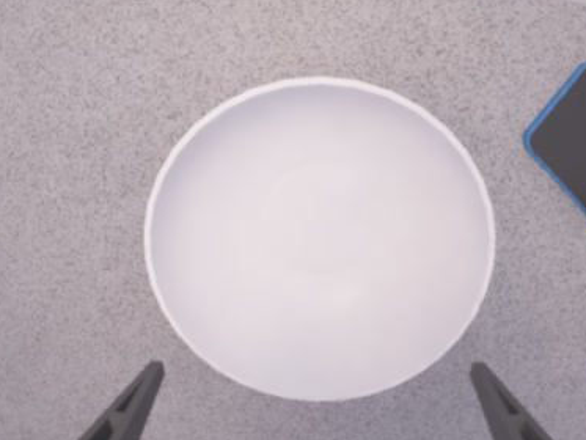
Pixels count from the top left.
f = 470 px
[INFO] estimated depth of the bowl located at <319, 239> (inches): 11.7
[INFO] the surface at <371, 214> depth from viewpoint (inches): 11.4
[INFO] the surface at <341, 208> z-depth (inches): 11.4
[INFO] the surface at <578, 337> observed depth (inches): 12.5
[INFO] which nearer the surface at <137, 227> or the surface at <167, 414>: surface at <137, 227>
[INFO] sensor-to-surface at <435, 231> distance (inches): 10.7
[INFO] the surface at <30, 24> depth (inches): 10.4
